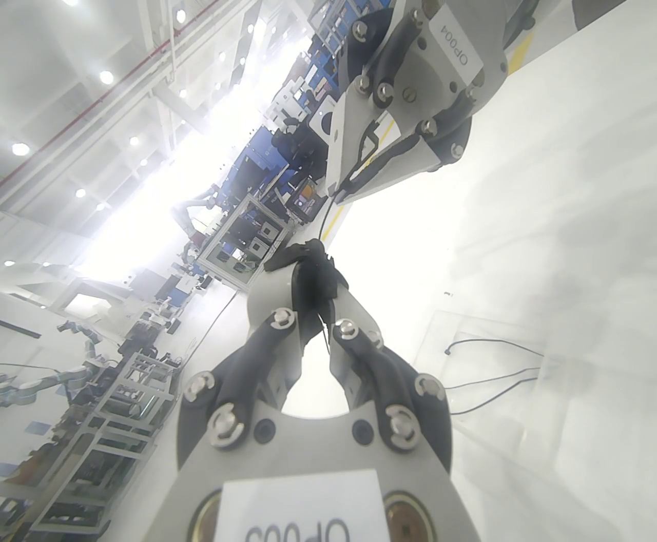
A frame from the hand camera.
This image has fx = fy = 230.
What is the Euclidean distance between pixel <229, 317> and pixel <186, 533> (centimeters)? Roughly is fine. My estimate is 394 cm.
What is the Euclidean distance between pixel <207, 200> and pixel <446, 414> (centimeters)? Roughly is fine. My estimate is 406 cm.
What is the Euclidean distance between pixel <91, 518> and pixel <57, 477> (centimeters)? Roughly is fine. My estimate is 65 cm.
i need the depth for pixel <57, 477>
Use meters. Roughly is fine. The camera is 2.52 m from pixel <57, 477>.
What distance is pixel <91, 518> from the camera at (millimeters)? Estimated at 2638 mm.
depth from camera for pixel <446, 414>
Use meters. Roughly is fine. It's roughly 0.07 m from the lens.
